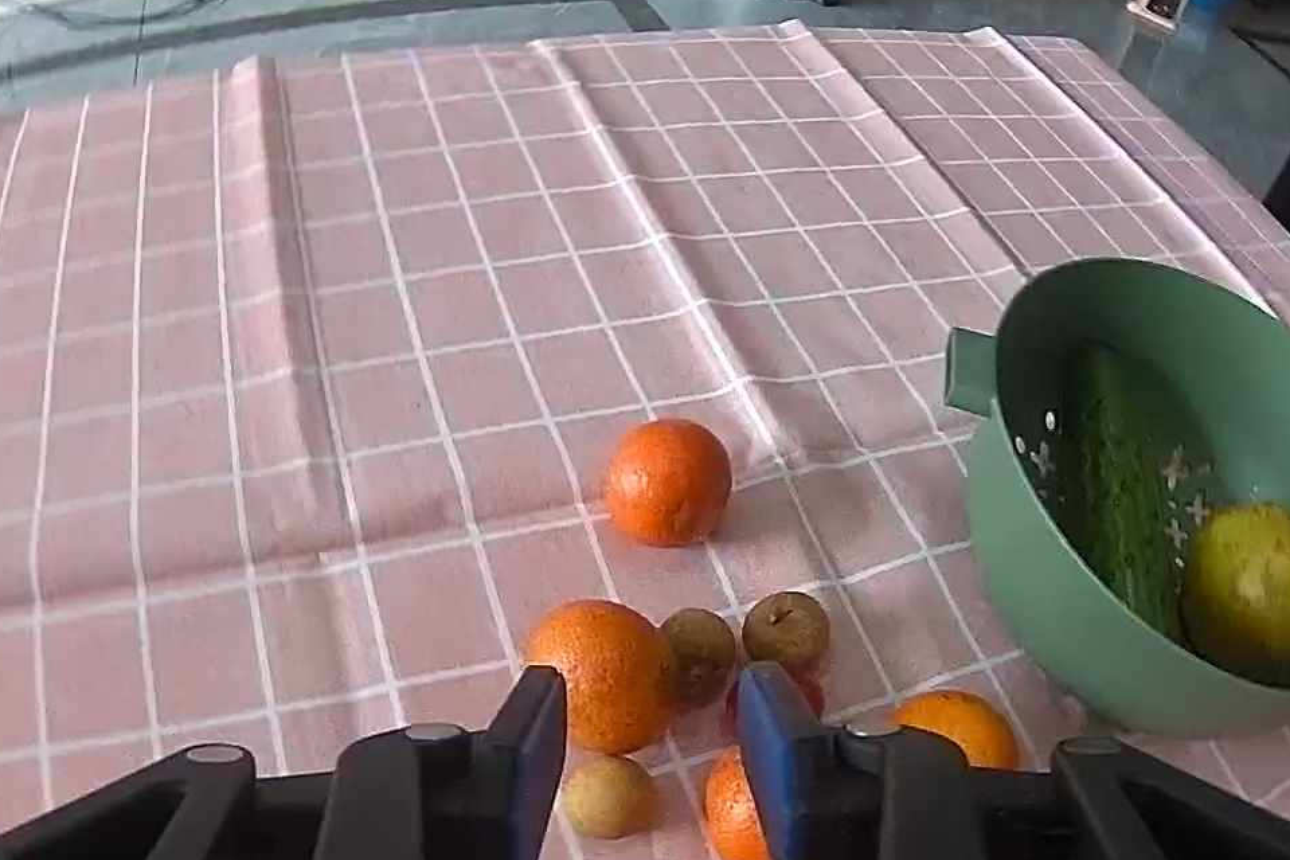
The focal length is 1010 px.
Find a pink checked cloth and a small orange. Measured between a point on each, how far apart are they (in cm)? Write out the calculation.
Pink checked cloth: pixel (2, 458), depth ≈ 32.1 cm
Small orange: pixel (665, 483), depth ≈ 31.7 cm
Difference in the image plane ≈ 24.9 cm
Depth difference = 32.1 - 31.7 = 0.4 cm
Distance = sqrt(difference in the image plane^2 + depth difference^2) = sqrt(24.9^2 + 0.4^2) = 24.9 cm
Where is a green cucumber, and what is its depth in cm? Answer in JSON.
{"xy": [1121, 519], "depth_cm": 32.9}
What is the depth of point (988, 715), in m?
0.276
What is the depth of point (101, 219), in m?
0.412
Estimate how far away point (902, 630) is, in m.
0.335
